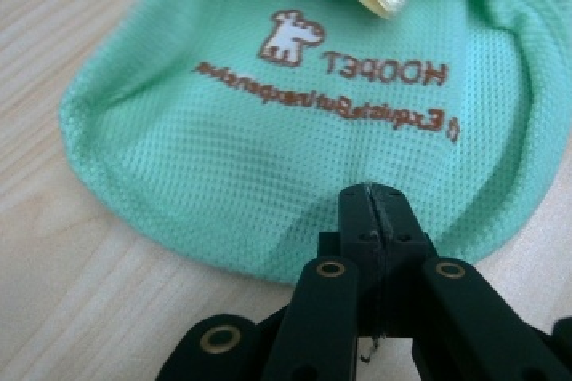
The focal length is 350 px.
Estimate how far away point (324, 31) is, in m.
0.131
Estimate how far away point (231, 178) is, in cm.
9.6
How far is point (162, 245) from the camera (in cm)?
10.5
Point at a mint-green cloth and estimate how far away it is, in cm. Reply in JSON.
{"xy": [247, 106], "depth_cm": 10.2}
